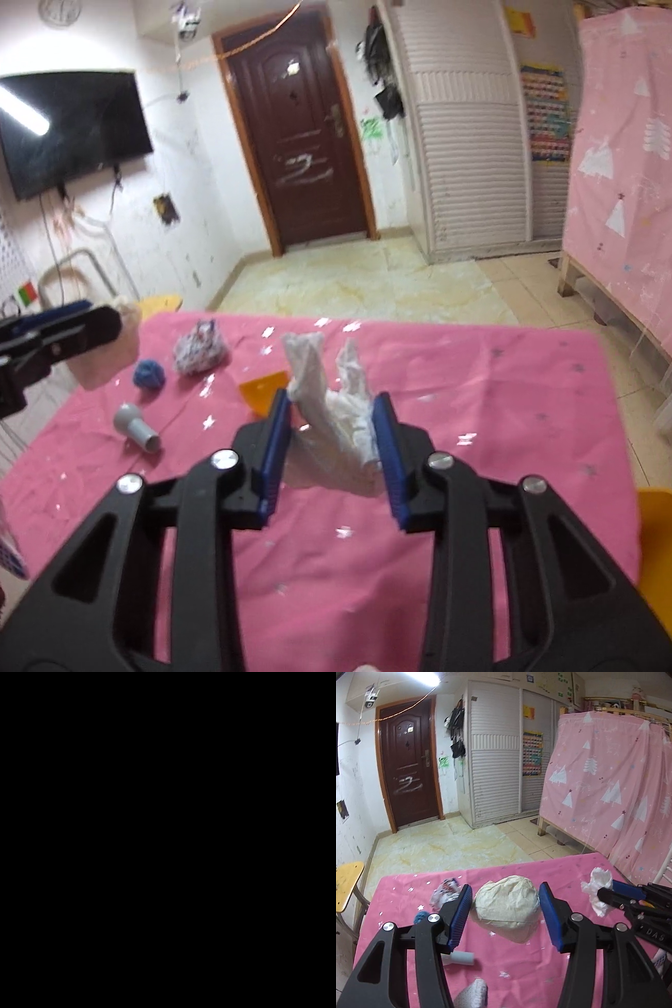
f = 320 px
The printed crumpled wrapper seen at [200, 348] and the blue yarn wad seen at [150, 375] are 6.4 centimetres apart.
Measured in 3D, the distance from the white crumpled tissue seen at [337, 414] to the spot at pixel [368, 202] is 244.8 centimetres.
Of the printed crumpled wrapper seen at [200, 348] and the white crumpled tissue seen at [337, 414], the one farther from the camera is the printed crumpled wrapper.
